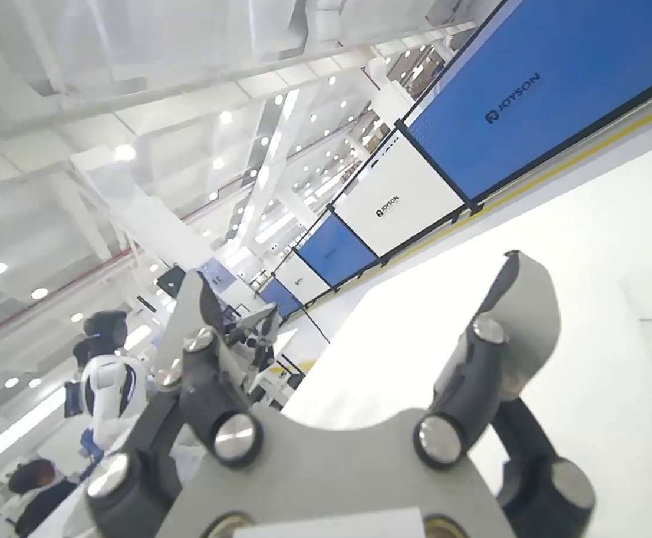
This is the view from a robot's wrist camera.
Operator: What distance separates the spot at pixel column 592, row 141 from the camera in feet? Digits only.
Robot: 5.1
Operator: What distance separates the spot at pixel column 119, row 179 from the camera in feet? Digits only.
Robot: 13.7
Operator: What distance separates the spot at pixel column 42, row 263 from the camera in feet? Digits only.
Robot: 15.6
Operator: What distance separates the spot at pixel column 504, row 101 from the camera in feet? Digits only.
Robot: 5.7
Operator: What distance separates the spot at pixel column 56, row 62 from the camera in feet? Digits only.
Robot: 10.9
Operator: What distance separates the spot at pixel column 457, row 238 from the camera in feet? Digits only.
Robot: 7.3
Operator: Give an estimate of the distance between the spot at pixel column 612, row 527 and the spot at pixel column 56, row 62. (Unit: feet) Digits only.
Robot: 17.7
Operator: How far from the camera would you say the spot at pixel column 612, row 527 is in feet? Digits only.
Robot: 0.4
